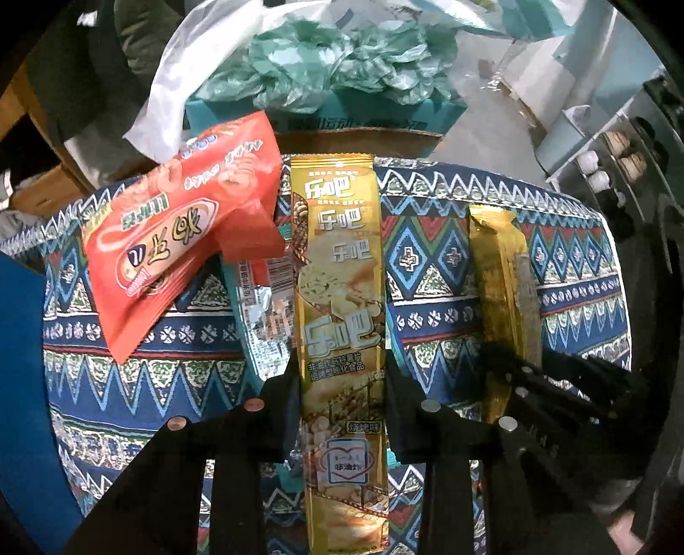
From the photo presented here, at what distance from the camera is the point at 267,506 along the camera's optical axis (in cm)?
11.2

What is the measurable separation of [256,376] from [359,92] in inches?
10.39

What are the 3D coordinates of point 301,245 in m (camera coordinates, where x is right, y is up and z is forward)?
(-0.017, 0.013, 0.107)

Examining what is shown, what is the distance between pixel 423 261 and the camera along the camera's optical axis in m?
0.173

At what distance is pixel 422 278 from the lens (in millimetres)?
172

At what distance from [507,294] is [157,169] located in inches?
9.15

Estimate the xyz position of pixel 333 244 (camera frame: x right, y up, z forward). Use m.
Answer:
(-0.003, 0.014, 0.107)

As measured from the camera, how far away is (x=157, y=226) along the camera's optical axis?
4.50 inches

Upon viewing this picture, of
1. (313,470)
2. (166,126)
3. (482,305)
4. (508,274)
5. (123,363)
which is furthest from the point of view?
(166,126)

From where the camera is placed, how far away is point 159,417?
0.113 meters

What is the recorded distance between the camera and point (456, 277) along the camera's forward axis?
0.177m

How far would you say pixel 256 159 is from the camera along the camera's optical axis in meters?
0.127

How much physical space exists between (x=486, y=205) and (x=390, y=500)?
232 mm

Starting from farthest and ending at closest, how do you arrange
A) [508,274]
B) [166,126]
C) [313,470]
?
[166,126], [508,274], [313,470]

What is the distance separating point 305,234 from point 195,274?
3.35 inches

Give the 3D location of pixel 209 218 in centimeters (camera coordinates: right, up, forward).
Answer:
(-6.4, 2.9, 11.4)

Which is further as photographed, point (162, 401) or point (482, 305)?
point (482, 305)

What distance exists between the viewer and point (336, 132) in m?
0.277

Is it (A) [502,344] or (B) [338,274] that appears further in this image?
(A) [502,344]

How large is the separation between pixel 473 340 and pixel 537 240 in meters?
0.124

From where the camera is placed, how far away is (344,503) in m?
0.080

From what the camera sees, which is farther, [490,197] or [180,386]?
[490,197]

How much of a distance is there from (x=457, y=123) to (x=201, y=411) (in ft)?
3.656
